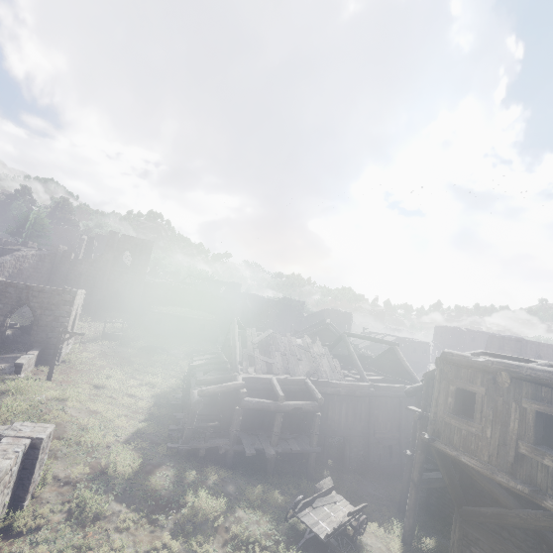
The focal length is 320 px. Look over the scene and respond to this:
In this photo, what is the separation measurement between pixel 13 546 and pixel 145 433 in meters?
8.01

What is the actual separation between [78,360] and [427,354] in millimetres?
47881

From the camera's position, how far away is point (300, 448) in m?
17.7

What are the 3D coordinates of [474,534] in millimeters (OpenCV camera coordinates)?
(6862, 8958, 11079)

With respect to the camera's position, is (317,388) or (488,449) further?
(317,388)

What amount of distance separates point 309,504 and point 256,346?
10553mm

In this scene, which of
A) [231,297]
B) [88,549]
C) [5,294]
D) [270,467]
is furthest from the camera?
[231,297]

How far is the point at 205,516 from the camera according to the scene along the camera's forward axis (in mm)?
12389

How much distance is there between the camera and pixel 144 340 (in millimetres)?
34743

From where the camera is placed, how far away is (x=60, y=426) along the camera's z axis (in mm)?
15489

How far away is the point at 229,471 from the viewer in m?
15.5

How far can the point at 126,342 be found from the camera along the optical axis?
3402cm

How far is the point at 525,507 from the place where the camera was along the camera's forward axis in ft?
32.8

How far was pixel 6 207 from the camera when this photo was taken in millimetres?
75699

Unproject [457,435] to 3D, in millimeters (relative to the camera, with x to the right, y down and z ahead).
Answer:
(5876, 5170, 10304)

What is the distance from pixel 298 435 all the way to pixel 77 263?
1522 inches

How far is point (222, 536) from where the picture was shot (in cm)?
1190

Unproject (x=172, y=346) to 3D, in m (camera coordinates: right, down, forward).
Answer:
(-11.93, 8.10, 37.07)

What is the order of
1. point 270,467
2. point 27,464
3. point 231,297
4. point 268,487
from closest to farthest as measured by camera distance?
point 27,464, point 268,487, point 270,467, point 231,297

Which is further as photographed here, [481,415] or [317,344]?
[317,344]

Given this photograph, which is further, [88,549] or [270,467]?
[270,467]

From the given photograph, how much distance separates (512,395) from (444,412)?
2.32m

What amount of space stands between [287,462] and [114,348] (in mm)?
21988
